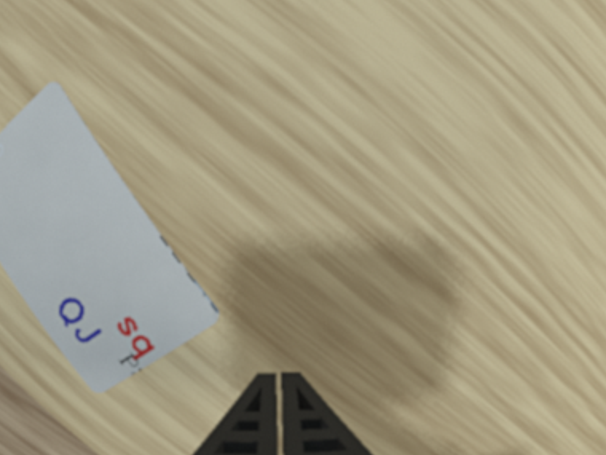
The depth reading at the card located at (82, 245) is 12.0 cm.
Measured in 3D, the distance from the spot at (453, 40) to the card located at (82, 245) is 12.1 cm.
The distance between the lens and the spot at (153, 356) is 12.6 cm.
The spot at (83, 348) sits 12.6 cm from the camera.
